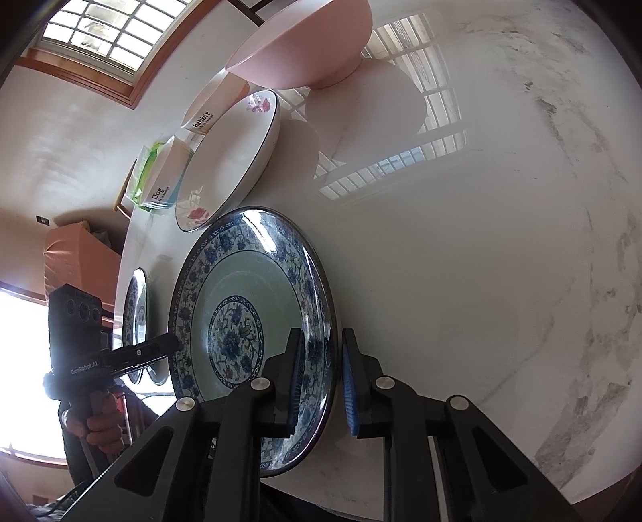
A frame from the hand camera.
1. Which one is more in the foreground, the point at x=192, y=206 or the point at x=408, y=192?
the point at x=408, y=192
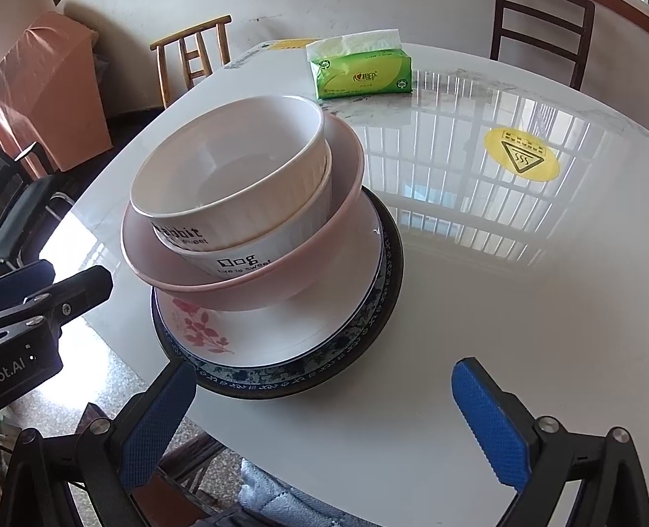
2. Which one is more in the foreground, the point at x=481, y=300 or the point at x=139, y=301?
the point at x=481, y=300
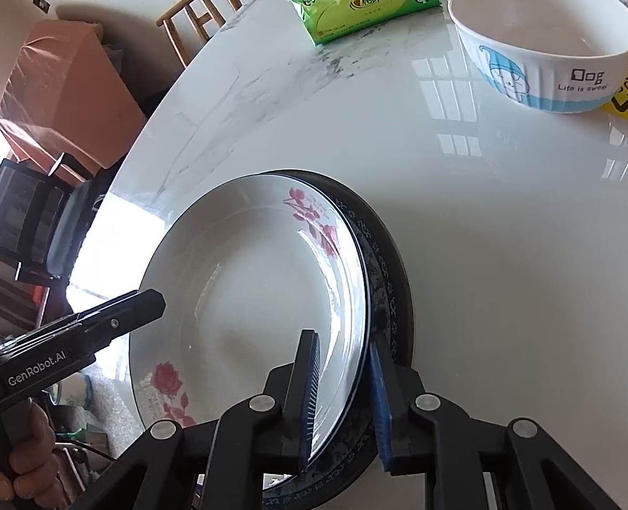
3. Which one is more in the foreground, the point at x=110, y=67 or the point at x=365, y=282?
the point at x=365, y=282
